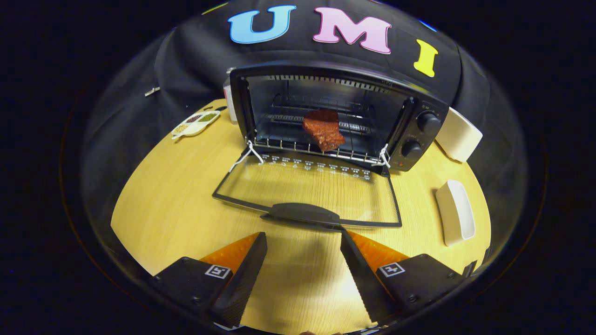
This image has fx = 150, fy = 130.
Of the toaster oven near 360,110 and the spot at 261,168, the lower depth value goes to the spot at 261,168.
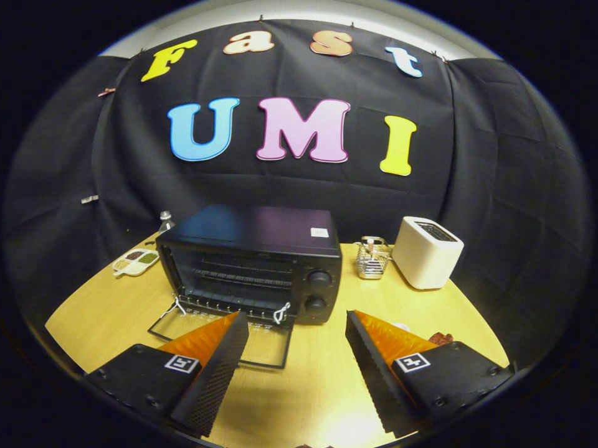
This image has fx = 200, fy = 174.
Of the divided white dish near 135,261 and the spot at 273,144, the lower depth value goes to the divided white dish near 135,261.
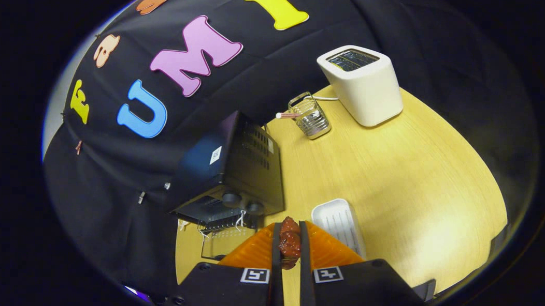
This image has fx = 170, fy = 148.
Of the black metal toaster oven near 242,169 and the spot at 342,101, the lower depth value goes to the black metal toaster oven near 242,169.
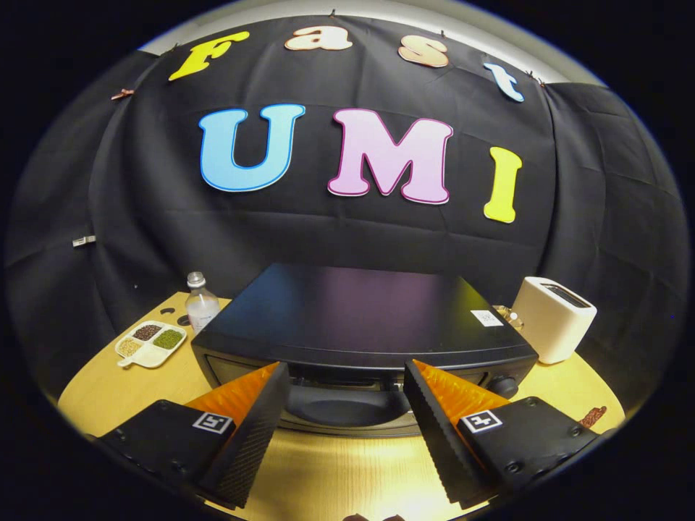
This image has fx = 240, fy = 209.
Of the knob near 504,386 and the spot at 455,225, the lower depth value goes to the knob near 504,386.
